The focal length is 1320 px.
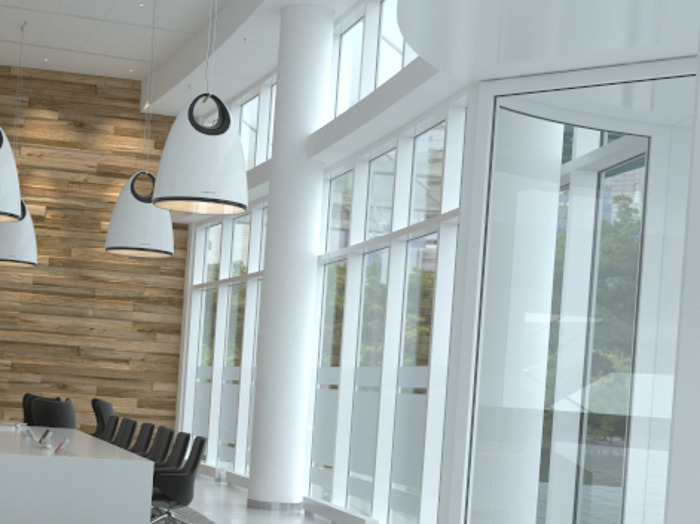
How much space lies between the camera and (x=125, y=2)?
18603 millimetres

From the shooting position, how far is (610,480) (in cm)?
635

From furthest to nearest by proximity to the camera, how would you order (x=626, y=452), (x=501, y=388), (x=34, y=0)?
(x=34, y=0) → (x=501, y=388) → (x=626, y=452)

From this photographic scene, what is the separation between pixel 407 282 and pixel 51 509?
14.9ft

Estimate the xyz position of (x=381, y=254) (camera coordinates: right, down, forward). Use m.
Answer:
(0.34, -0.07, 14.89)

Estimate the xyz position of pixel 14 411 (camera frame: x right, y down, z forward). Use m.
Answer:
(-5.76, 2.56, 22.17)

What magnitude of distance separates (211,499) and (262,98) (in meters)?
6.60

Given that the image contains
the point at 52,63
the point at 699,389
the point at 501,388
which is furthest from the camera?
the point at 52,63

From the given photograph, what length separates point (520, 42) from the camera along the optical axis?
247 inches

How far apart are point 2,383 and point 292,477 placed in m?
8.19

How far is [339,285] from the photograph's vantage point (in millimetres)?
16356

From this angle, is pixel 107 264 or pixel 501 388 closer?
pixel 501 388

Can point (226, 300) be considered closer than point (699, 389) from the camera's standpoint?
No

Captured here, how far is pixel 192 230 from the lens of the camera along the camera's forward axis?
2305cm

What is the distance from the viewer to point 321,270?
56.0 ft

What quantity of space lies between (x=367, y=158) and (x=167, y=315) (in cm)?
855

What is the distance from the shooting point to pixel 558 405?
6570mm

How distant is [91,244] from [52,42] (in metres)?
3.65

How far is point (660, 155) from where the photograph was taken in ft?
21.1

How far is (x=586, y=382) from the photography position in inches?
256

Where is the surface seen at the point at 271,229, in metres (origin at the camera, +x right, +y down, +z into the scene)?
(-0.97, -0.39, 16.23)

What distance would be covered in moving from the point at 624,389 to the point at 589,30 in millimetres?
1675

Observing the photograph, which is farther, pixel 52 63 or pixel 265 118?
pixel 52 63
